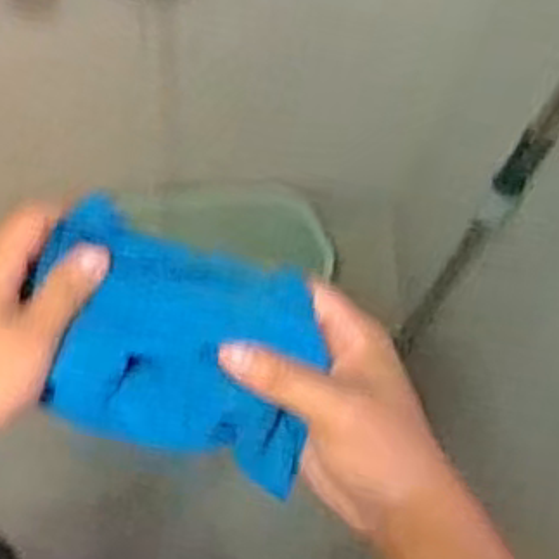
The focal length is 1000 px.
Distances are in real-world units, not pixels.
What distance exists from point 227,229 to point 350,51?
32.8 centimetres

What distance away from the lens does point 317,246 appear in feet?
4.936

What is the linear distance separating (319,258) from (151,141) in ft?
1.010

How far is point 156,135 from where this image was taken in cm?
137.8

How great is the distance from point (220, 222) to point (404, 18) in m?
0.399

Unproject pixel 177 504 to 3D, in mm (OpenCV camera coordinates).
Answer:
(-152, 337, 1471)

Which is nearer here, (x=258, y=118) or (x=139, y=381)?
(x=139, y=381)

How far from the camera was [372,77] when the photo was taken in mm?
1337

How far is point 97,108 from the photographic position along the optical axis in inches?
48.35

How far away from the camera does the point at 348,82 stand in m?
1.344

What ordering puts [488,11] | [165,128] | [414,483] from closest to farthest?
1. [414,483]
2. [488,11]
3. [165,128]

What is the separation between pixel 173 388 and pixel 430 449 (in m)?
0.120

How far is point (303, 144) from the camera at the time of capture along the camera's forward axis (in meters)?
1.415

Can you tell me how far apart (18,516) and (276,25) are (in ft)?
2.671

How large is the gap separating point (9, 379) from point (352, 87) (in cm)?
98.2

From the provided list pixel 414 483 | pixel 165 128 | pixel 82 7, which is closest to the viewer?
pixel 414 483

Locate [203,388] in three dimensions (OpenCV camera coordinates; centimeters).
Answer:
(-3.5, 5.1, 46.2)

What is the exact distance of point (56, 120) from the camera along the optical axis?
1250 millimetres

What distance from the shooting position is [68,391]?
0.462 m

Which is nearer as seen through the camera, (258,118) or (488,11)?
(488,11)

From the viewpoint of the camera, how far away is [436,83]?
1328mm

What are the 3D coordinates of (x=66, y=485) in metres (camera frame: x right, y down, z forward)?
(-0.327, 0.316, 1.500)
